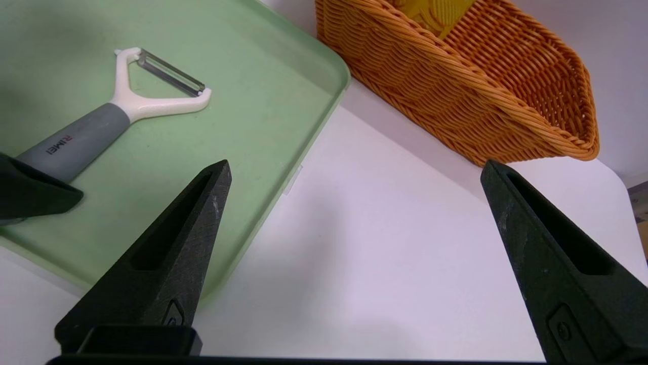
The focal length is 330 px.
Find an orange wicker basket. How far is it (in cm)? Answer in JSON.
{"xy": [489, 85], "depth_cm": 24.5}
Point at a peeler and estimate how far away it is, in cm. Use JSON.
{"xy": [71, 148], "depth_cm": 16.8}
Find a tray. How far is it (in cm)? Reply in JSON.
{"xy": [277, 77], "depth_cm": 28.2}
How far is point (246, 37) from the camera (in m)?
0.291
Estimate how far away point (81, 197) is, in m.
0.176
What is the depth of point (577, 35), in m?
0.368
